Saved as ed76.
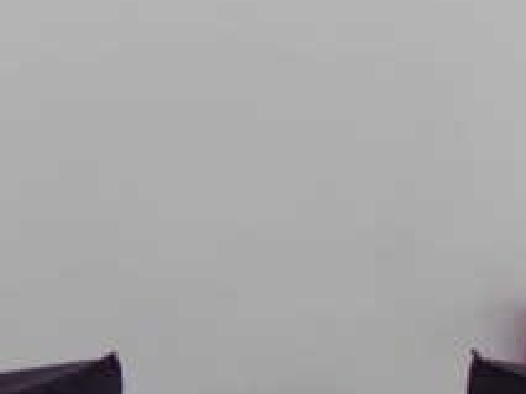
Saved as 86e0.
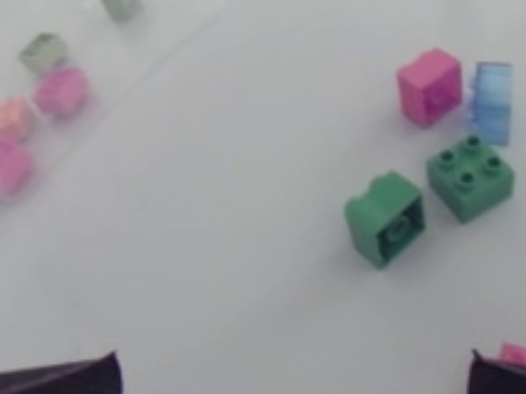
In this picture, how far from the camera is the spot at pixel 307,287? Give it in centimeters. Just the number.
26.3
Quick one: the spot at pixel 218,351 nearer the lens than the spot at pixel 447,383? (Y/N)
N
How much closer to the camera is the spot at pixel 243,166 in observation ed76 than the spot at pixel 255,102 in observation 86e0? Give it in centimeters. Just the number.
12.7
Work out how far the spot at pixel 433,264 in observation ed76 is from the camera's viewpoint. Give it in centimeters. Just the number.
21.7
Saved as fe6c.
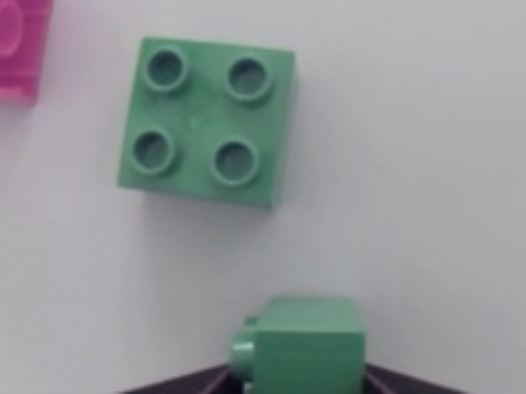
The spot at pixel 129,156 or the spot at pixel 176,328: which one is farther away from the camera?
spot at pixel 176,328
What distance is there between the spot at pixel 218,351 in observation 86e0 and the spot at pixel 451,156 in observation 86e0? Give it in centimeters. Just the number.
14.5
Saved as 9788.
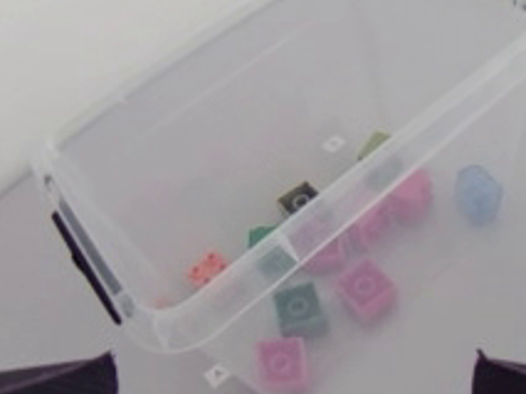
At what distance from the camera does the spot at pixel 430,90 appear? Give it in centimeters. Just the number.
40.9
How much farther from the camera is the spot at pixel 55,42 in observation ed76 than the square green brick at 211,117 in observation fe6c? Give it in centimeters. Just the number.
12.1
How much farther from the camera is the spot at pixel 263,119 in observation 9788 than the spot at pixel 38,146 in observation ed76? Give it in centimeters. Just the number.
18.0
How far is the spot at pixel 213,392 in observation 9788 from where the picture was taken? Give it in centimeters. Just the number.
37.9
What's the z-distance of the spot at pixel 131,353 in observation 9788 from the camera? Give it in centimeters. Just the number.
42.2
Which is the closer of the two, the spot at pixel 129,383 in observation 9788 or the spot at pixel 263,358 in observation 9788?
spot at pixel 263,358 in observation 9788
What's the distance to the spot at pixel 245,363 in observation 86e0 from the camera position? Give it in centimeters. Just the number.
24.9
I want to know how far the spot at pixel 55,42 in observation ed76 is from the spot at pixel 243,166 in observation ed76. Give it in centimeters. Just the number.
10.0
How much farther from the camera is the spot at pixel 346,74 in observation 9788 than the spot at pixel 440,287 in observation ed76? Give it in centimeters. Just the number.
22.0
